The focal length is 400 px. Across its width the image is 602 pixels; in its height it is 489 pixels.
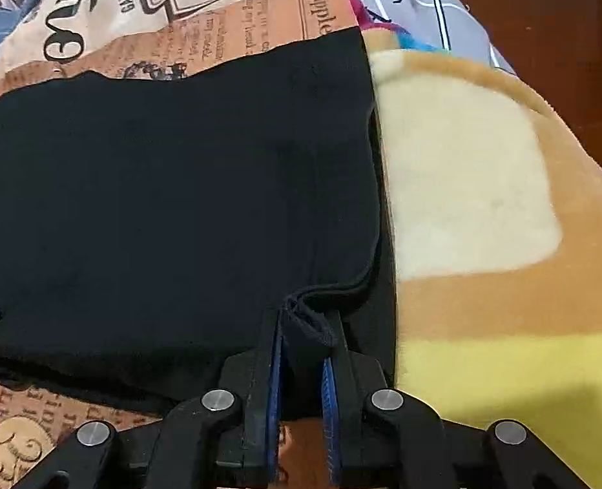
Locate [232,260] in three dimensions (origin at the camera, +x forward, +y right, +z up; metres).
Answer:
(0.137, -0.024, -0.006)

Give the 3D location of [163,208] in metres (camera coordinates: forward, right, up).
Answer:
(0.152, -0.055, 0.014)

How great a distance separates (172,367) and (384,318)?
0.069m

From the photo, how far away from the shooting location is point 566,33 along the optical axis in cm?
93.8

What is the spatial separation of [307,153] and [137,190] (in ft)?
0.237

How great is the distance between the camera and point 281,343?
9.9 cm

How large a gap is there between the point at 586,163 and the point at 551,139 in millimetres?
26

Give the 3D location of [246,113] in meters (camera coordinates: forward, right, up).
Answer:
(0.173, -0.025, 0.059)

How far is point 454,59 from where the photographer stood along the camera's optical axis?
18.5 cm

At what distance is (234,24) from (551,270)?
0.251 m

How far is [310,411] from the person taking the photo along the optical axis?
0.105m

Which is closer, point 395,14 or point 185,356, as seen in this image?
point 185,356

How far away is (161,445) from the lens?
0.204 feet

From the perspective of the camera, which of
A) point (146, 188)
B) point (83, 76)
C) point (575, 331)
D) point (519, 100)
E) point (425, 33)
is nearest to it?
point (575, 331)

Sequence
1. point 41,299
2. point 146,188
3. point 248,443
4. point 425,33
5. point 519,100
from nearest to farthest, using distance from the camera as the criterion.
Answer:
point 248,443 → point 41,299 → point 146,188 → point 519,100 → point 425,33

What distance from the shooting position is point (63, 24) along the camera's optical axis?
299 mm

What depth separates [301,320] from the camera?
0.107 meters

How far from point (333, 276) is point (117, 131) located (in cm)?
13.2

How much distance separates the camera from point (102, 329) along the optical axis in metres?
0.126

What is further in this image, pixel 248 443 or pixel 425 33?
pixel 425 33

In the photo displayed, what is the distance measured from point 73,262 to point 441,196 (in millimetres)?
146

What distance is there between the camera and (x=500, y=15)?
1.013 m

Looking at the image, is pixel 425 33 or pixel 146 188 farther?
pixel 425 33
